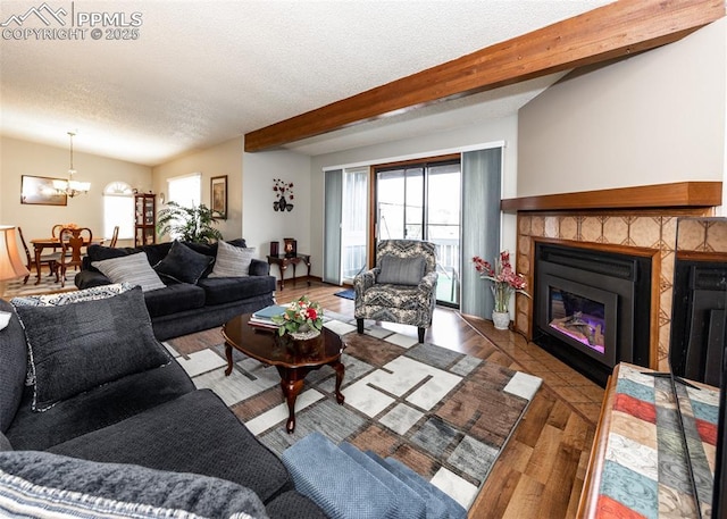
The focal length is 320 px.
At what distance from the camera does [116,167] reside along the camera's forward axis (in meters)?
7.40

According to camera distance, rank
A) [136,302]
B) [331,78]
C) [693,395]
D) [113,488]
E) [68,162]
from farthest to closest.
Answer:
[68,162]
[331,78]
[136,302]
[693,395]
[113,488]

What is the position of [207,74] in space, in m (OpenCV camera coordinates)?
(-1.45, -1.72, 2.97)

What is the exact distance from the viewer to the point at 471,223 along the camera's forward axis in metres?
4.06

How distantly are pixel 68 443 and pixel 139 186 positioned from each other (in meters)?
8.46

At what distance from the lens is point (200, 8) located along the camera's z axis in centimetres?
206

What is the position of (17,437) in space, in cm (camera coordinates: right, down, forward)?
(-121, 62, 111)

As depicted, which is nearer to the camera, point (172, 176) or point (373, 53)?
point (373, 53)

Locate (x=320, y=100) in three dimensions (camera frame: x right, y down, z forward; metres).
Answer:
(-0.47, -1.75, 3.51)

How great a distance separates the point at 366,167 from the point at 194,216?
10.0ft

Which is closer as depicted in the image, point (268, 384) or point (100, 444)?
point (100, 444)

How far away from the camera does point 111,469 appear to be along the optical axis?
1.60 ft

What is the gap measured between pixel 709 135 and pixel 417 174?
3.25 m

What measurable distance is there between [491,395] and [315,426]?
121 cm

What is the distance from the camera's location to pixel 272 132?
447cm

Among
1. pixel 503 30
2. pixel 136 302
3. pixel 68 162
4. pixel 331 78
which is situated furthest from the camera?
pixel 68 162

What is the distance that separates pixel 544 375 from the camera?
2.53 meters

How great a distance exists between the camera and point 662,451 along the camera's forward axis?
0.95 m

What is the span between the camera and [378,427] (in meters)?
1.87

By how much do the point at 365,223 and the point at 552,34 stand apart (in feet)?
11.9

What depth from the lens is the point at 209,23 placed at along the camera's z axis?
221 cm

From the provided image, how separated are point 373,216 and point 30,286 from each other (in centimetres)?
564
